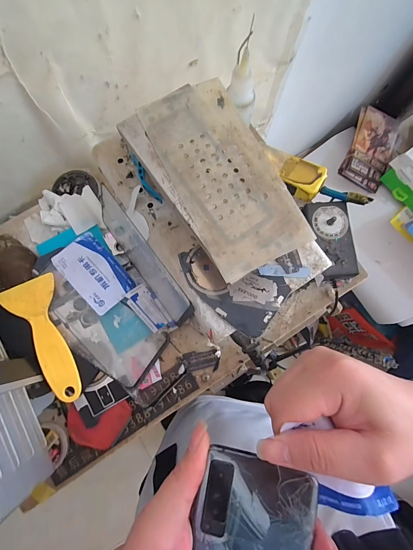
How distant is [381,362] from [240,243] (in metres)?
0.957

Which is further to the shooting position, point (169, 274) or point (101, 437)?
point (101, 437)

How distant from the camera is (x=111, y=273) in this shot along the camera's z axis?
0.312 meters

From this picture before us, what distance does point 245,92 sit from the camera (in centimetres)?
30.4

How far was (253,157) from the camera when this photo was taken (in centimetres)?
22.6

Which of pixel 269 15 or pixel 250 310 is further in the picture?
pixel 269 15

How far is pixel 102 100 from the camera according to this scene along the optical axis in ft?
1.166

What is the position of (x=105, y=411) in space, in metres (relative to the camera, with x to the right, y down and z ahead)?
(-0.109, 0.148, 0.300)

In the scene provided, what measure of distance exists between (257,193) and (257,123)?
467 millimetres

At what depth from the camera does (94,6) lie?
0.887ft

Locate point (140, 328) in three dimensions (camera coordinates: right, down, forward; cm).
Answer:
(-7.4, 6.0, 31.4)

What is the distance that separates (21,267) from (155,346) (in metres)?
0.171

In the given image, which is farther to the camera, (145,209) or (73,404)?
(73,404)

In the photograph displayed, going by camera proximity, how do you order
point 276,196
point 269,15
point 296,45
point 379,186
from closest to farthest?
point 276,196, point 269,15, point 296,45, point 379,186

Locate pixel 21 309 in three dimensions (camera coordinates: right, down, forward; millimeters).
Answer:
(-195, 37, 293)

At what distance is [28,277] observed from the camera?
309mm

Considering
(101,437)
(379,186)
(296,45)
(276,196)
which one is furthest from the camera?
(379,186)

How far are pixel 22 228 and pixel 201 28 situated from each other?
0.337m

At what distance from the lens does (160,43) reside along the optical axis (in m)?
0.336

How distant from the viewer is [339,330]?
1.219 meters

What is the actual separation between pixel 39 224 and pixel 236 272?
0.921ft

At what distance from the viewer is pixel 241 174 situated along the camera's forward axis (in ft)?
0.733

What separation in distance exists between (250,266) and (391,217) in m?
0.763
